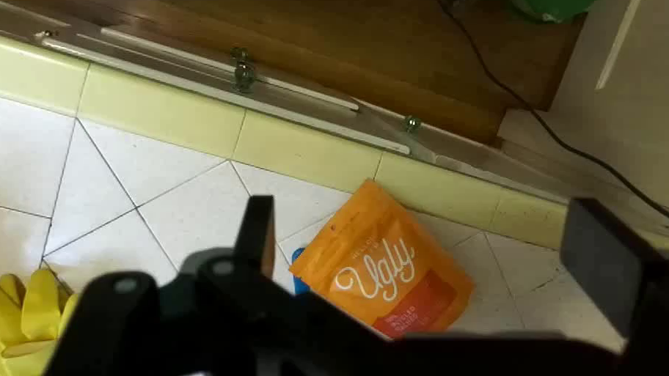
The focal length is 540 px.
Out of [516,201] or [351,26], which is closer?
[516,201]

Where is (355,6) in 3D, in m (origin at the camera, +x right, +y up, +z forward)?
(0.054, 0.476, 1.393)

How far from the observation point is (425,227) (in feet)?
2.083

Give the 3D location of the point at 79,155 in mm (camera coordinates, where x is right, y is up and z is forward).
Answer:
(-254, 33, 528)

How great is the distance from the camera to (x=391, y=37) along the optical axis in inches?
56.46

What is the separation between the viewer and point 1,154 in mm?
515

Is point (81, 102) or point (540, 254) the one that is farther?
point (540, 254)

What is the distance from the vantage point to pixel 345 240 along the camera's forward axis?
1.844 feet

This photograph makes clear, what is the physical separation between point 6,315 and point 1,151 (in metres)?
0.161

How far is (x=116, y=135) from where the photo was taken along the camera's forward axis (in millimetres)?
528

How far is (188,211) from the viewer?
1.872 feet

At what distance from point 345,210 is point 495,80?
1.086 metres

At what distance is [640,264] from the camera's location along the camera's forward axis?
0.128 metres

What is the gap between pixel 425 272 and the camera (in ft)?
1.860

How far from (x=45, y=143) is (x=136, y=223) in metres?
0.119

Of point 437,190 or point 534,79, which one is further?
point 534,79

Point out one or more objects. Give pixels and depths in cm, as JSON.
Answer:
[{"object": "orange bag", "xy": [386, 269], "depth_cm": 56.3}, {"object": "white countertop", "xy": [195, 211], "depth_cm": 57.2}]

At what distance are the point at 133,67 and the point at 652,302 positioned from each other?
0.554 meters
